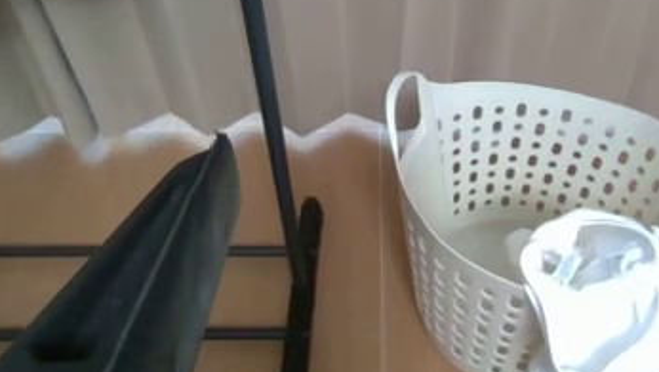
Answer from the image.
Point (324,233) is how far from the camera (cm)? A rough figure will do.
116cm
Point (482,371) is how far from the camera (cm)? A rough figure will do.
89cm
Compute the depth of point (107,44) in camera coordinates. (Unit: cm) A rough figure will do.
119cm
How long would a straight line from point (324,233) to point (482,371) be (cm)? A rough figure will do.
40cm
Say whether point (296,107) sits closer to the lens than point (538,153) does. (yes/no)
no
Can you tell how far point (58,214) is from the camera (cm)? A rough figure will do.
122cm
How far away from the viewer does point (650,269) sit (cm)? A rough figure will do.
61cm
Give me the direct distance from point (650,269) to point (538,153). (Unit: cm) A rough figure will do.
40cm
